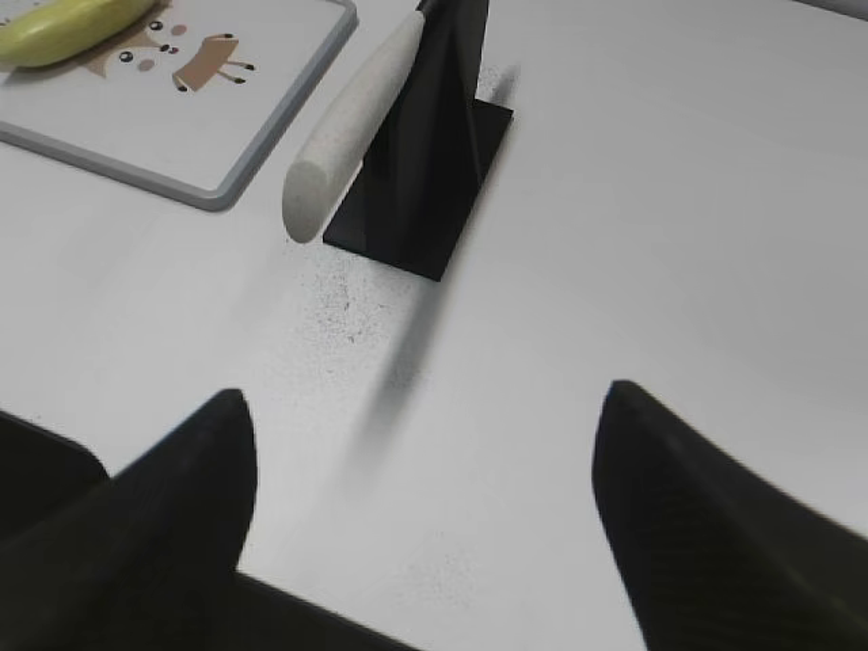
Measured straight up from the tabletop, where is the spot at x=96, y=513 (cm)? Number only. 25.2
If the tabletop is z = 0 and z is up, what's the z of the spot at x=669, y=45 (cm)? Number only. 0.0
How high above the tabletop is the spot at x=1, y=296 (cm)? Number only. 0.0
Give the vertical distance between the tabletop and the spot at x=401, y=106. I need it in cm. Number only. 12.1
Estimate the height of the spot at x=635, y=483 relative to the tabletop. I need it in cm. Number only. 23.3
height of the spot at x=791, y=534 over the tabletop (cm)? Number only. 25.9
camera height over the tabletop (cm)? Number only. 33.4
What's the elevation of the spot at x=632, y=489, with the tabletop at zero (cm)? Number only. 23.1
